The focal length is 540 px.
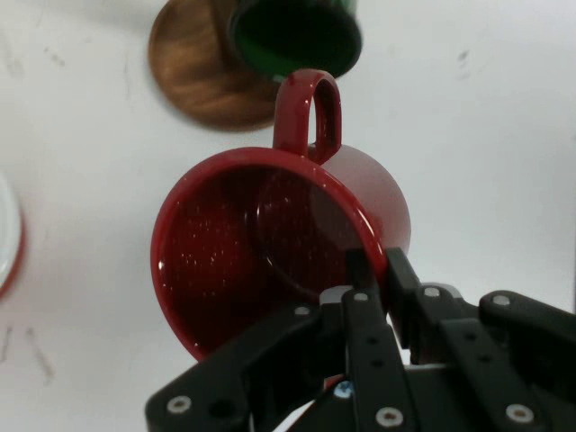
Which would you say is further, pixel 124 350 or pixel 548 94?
pixel 548 94

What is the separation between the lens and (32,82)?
456mm

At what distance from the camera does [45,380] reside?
1.312 ft

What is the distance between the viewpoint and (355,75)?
1.513ft

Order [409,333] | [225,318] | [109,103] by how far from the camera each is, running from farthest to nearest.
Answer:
[109,103] > [225,318] > [409,333]

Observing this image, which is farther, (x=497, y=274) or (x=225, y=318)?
(x=497, y=274)

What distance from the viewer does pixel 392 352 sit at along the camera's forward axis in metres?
0.116

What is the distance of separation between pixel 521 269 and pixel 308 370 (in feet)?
1.077

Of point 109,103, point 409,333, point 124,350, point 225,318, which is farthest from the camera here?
point 109,103

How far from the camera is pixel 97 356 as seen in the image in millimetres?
405

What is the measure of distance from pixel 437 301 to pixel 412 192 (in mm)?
297

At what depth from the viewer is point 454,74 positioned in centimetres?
46.6

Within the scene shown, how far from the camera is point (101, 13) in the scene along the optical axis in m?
0.476

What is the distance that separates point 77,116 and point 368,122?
0.783ft

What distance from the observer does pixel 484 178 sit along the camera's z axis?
17.37 inches

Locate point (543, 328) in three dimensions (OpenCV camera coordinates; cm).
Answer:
(6.3, 2.8, 13.6)

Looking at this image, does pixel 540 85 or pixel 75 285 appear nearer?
pixel 75 285

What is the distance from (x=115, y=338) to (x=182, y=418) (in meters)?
0.327

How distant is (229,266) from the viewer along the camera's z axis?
0.250 m

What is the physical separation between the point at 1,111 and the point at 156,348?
0.232 m

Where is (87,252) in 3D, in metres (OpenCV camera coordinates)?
(-0.155, 0.029, 0.423)

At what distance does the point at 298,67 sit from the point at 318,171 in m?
0.226

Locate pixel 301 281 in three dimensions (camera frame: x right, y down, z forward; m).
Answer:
(0.006, 0.032, 0.263)
